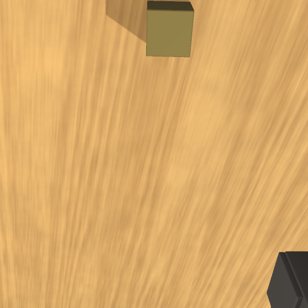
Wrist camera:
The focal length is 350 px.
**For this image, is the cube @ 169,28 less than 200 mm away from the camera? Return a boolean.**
false

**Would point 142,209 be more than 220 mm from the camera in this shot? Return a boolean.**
true

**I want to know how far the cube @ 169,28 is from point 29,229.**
Point 29,229 lies at a distance from the cube @ 169,28 of about 385 mm.

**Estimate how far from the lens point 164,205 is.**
The distance between the lens and point 164,205 is 522 mm.

